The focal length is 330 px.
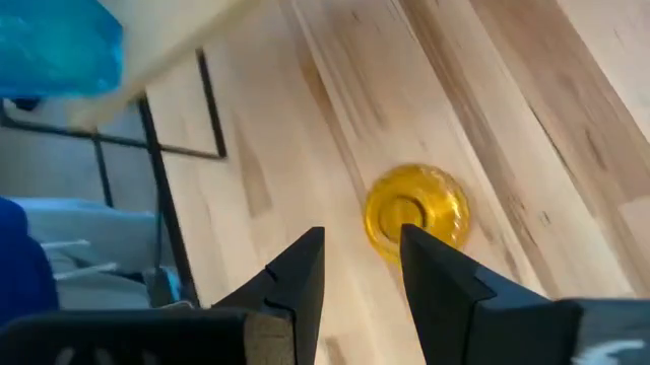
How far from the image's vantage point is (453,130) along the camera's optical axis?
0.248 metres

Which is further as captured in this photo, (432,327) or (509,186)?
(509,186)

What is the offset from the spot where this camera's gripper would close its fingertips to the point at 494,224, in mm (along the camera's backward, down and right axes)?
(-123, 10, 105)

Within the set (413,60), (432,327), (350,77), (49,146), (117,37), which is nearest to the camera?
(432,327)

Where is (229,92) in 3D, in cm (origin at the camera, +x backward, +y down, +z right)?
(-35.6, -9.8, -10.9)

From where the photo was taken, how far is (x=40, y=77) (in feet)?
0.566

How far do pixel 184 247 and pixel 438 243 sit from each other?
350mm

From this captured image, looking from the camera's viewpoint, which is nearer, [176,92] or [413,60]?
[413,60]

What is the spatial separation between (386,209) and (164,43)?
15.1cm

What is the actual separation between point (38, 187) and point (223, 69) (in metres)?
2.826

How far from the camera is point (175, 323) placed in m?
0.035

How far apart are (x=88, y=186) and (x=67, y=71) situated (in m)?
2.324

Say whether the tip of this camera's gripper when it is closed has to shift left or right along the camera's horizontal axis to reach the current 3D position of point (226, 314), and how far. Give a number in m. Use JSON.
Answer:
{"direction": "left", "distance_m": 0.022}

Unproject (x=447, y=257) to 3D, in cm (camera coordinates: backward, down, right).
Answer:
(-8.0, 1.8, 2.8)

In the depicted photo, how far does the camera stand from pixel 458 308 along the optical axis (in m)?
0.066

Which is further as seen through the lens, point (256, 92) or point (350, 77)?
point (256, 92)

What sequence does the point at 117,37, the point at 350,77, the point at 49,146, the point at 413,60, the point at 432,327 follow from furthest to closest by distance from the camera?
the point at 49,146 > the point at 350,77 > the point at 413,60 > the point at 117,37 > the point at 432,327

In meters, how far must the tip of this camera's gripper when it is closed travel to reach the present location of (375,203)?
0.070

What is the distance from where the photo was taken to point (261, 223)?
1.071 ft

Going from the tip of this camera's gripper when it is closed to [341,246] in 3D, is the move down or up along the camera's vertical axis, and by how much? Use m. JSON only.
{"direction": "down", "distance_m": 0.036}

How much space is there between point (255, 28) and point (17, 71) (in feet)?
0.731

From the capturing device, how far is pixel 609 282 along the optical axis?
0.658 ft

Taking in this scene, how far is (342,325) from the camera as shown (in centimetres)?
28.1

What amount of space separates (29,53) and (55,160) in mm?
2741

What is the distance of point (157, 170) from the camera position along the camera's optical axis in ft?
1.321

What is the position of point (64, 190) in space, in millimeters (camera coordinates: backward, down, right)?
(-2185, 44, -1777)

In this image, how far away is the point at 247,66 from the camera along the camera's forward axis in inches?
13.63
